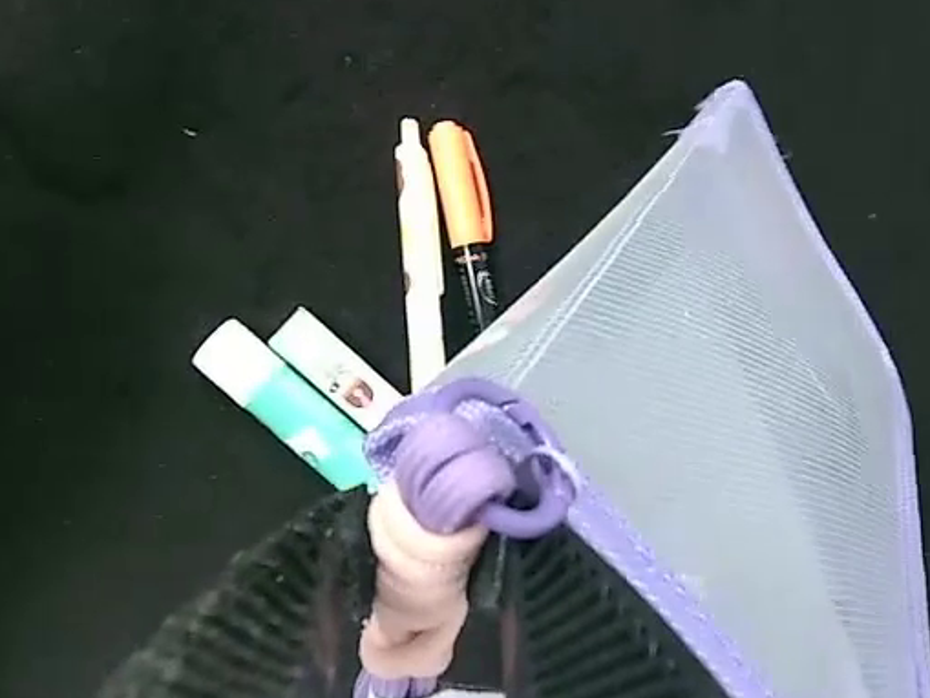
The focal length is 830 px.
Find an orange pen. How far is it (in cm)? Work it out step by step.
Location: (463, 187)
Opposite edges: (447, 229), (492, 220)
Span in the image = √((492 − 447)² + (229 − 220)²) = 46 px
Real span ≈ 1.6 cm
Depth = focal length × real span / span in the image = 830 × 1.6 / 46 = 28.9 cm
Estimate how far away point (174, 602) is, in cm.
27.6
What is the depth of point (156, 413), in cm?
27.5
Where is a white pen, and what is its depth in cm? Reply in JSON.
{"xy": [413, 167], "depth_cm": 28.1}
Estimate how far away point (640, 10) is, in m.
0.29
